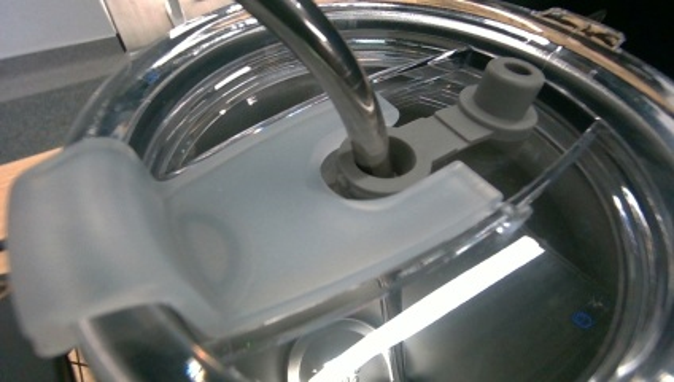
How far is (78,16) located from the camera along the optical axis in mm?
1268

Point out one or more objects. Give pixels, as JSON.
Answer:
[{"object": "clear lid", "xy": [558, 263]}, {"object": "bent metal straw", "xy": [339, 72]}]

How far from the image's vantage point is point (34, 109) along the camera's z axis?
3.886ft

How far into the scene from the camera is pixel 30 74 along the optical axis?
1290mm

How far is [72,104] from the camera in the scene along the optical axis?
1.21 meters

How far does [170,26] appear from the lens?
4.991 feet

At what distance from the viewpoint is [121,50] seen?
138.6 centimetres

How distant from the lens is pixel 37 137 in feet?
3.64

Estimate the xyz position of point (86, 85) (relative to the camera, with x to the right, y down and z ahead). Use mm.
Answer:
(-929, -394, 1268)

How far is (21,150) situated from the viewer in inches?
42.45
